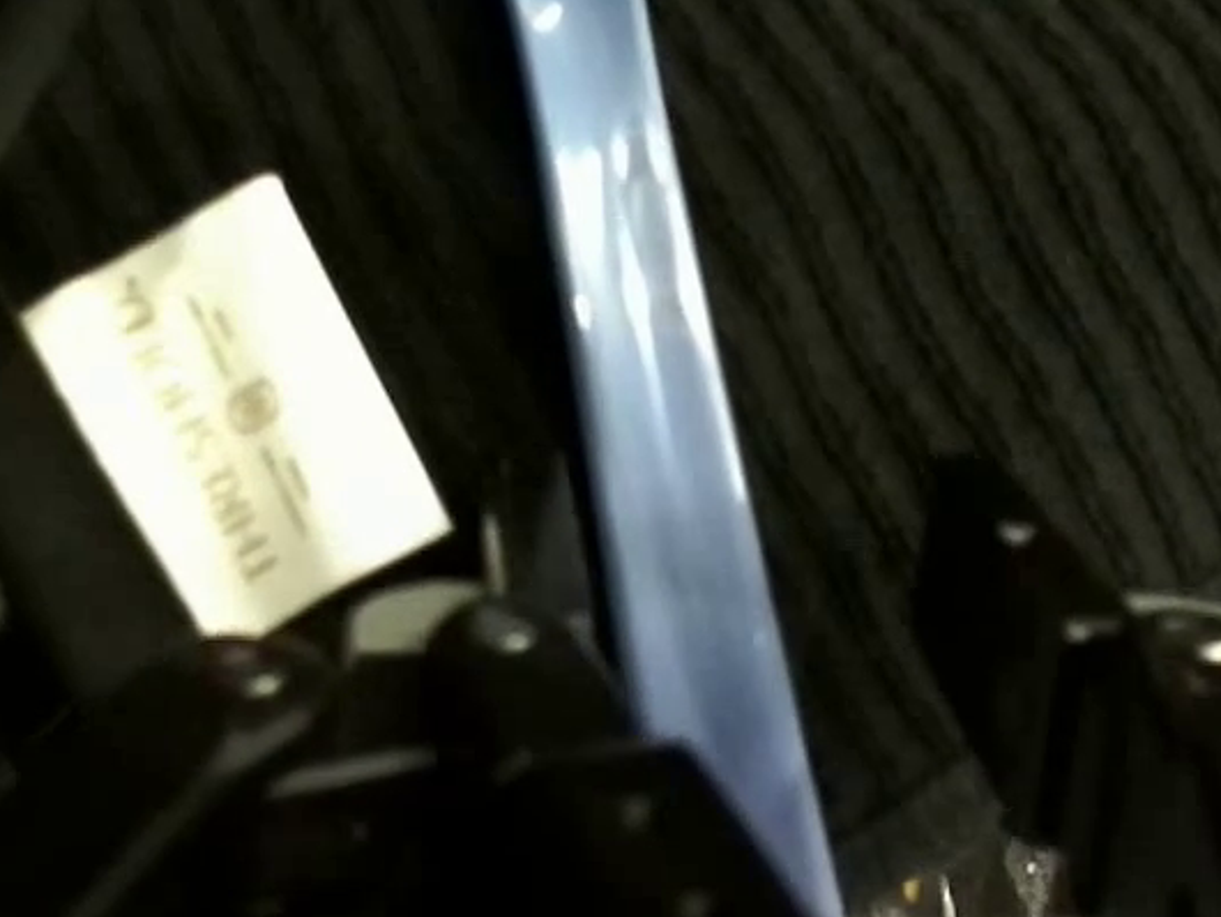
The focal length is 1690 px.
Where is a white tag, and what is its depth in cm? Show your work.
Position in the image: (196, 342)
Opposite edges: (145, 242), (335, 591)
Size in the image = √((335 - 145)² + (591 - 242)²) = 397 px
True size ≈ 4.0 cm
Depth = focal length · true size / size in the image = 1690 · 4.0 / 397 = 17.0 cm
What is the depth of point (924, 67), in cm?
19.2
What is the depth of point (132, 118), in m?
0.18
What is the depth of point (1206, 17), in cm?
19.5
